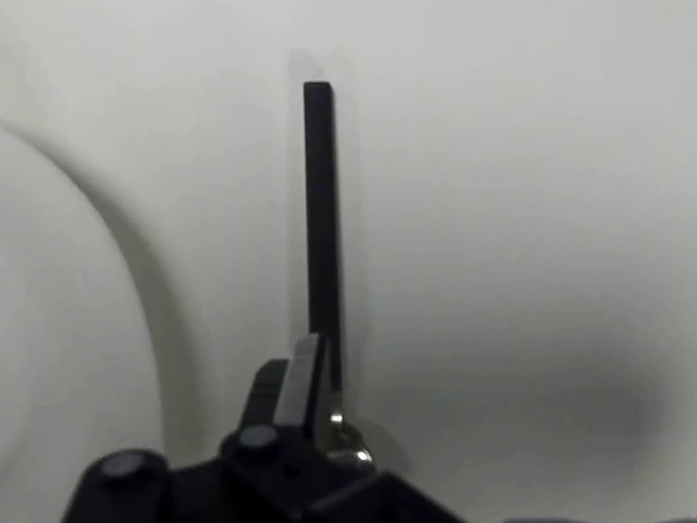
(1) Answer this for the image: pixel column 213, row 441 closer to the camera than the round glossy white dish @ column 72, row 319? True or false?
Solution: false
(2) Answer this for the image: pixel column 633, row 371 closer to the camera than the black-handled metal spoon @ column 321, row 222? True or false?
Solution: false
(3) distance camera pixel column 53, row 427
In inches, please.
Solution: 10.5 in.
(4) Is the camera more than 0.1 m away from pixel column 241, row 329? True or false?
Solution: true
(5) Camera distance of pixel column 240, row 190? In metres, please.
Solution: Looks like 0.259 m.
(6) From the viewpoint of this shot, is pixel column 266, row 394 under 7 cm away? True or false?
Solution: false
